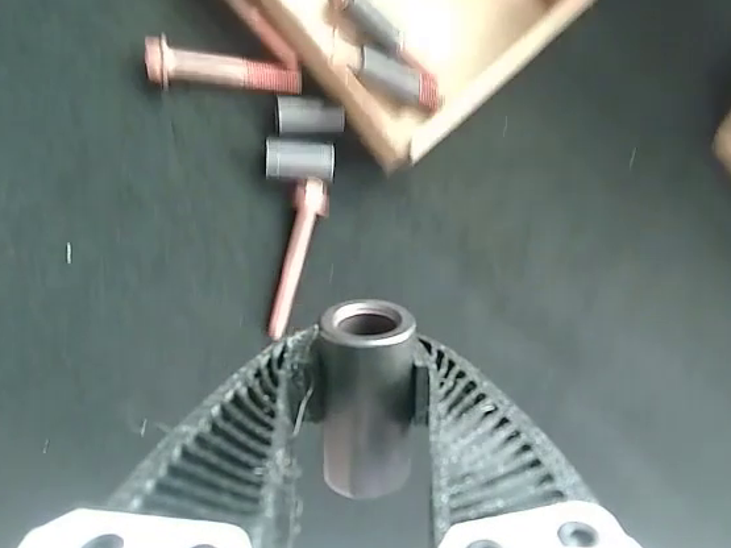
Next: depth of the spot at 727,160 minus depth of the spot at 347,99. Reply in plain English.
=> I'd say 3.9 inches.
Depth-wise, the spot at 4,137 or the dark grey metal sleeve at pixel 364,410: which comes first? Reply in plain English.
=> The dark grey metal sleeve at pixel 364,410, I think.
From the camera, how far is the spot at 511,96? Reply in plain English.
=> I'd estimate 15.2 inches.
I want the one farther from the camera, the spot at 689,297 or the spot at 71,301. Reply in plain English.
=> The spot at 689,297.
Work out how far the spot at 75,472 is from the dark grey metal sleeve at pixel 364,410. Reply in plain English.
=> Roughly 9.1 inches.
